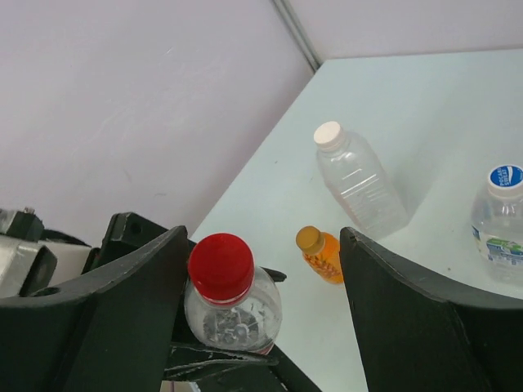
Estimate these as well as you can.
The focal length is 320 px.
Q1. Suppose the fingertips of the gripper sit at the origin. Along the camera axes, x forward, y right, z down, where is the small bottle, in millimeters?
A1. (171, 236, 23)

